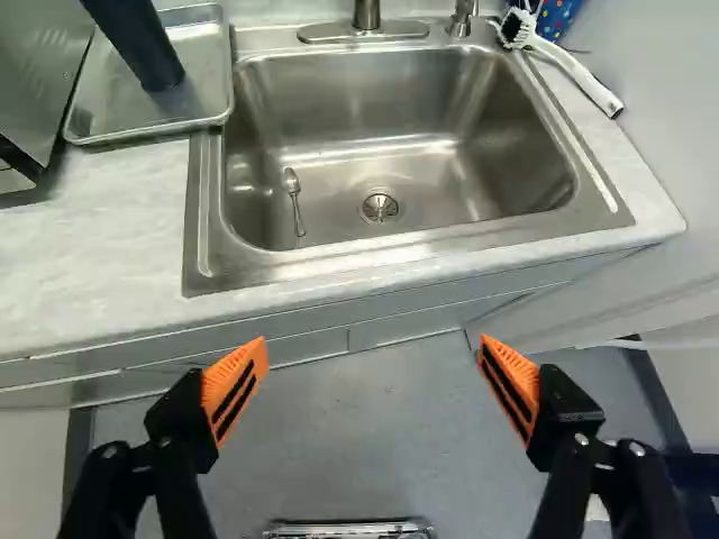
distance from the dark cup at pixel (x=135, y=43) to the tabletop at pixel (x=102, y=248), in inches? Roughly 12.3 in in a straight line.
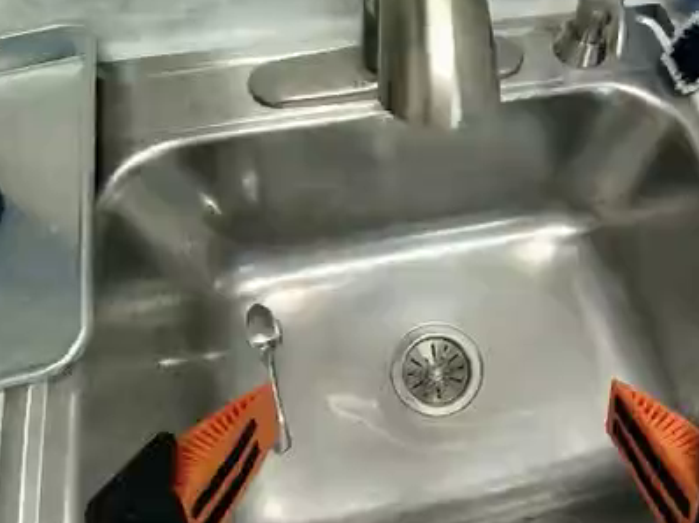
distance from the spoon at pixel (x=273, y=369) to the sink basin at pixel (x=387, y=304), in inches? Roughly 6.3 in in a straight line.
